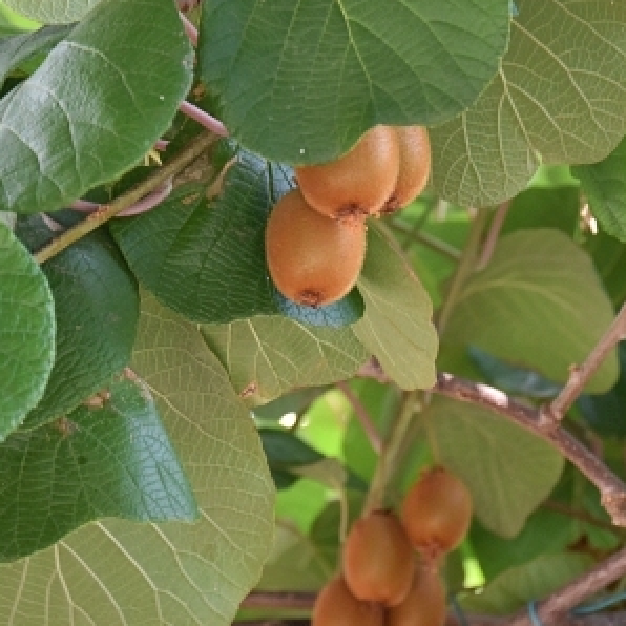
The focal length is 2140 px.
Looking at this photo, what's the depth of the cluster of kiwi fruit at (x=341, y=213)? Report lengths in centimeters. Approximately 101.6 centimeters
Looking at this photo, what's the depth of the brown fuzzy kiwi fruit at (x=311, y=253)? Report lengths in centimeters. Approximately 104.0 centimeters
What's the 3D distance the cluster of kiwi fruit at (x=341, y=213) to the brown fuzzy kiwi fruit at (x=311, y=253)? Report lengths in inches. Approximately 1.3 inches
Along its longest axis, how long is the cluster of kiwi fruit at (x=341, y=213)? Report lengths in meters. Approximately 0.103 meters
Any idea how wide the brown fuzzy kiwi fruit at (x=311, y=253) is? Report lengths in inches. Approximately 2.1 inches
